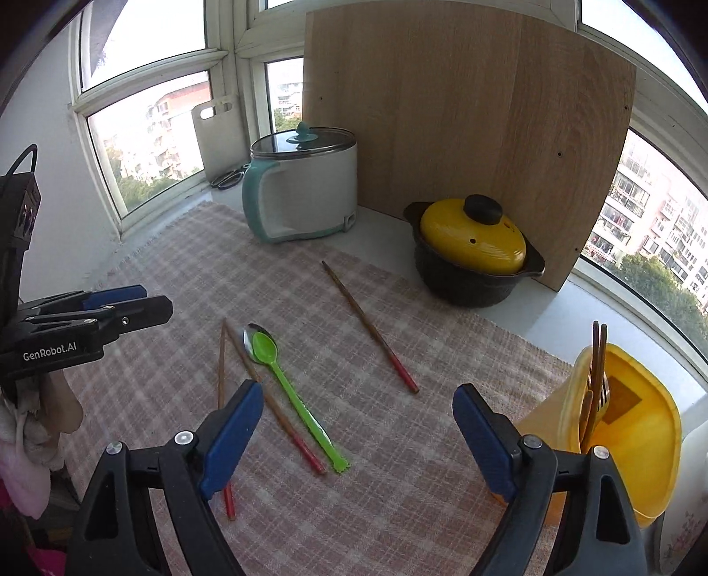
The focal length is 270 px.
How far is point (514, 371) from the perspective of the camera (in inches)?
10.83

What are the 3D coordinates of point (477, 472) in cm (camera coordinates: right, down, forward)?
(11.6, 15.7, 20.8)

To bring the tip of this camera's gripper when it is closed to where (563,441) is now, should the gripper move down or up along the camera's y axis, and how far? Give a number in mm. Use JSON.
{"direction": "down", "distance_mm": 35}

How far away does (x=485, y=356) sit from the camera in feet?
0.957

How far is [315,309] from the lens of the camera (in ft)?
1.102

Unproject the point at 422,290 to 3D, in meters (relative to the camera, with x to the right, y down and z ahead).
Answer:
(0.088, -0.023, 0.358)

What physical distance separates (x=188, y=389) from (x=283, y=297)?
0.556 ft

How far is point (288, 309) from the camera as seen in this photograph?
13.26 inches

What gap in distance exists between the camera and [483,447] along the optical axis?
0.080 meters

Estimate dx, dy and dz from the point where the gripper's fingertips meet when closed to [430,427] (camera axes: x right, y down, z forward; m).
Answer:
(0.072, 0.080, 0.113)

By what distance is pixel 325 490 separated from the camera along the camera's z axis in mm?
203

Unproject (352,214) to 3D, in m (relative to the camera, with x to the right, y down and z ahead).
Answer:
(-0.006, -0.157, 0.442)

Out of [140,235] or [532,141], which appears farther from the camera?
[140,235]

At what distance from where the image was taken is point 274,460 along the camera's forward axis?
219mm

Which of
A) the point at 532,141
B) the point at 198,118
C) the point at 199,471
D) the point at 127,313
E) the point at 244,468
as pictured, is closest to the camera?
the point at 199,471

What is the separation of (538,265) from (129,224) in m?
0.839

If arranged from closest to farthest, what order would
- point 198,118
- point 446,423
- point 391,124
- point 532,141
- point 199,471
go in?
1. point 199,471
2. point 446,423
3. point 532,141
4. point 391,124
5. point 198,118

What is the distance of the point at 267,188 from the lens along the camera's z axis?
0.336 meters

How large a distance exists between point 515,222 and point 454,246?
0.163m

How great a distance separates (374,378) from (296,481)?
0.131 meters

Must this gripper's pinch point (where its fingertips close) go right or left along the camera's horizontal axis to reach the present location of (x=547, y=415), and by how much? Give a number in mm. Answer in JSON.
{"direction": "right", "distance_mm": 135}

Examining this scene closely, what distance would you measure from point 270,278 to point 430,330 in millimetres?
228

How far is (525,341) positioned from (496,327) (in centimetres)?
4.6

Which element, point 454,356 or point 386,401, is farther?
point 454,356

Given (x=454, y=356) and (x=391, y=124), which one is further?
(x=391, y=124)

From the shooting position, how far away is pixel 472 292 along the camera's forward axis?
0.995 ft

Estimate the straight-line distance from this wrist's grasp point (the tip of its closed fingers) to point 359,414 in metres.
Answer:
0.140
